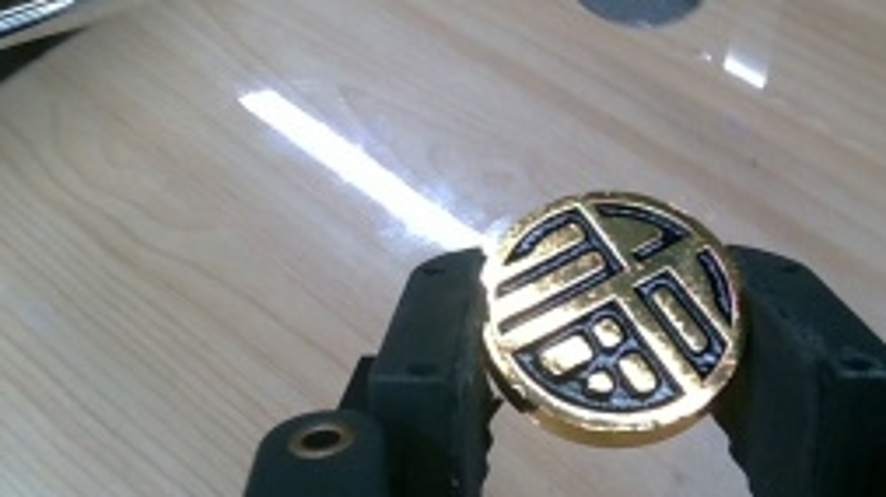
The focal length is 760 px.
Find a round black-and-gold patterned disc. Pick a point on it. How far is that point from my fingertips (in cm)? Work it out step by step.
Where the fingertips would meet: pixel (598, 296), depth: about 11.2 cm
Round black-and-gold patterned disc: pixel (614, 330), depth: about 8.9 cm
Forward = object depth - fingertip depth = 8.9 - 11.2 = -2.3 cm
Right of the fingertips: about 0.0 cm
Down from the fingertips: about 0.3 cm
Straight-line distance = sqrt(forward^2 + right^2 + down^2) = sqrt((-2.3)^2 + 0.0^2 + 0.3^2) = 2.3 cm
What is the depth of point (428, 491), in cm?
7.2
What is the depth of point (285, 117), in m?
0.24
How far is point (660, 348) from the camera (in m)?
0.09
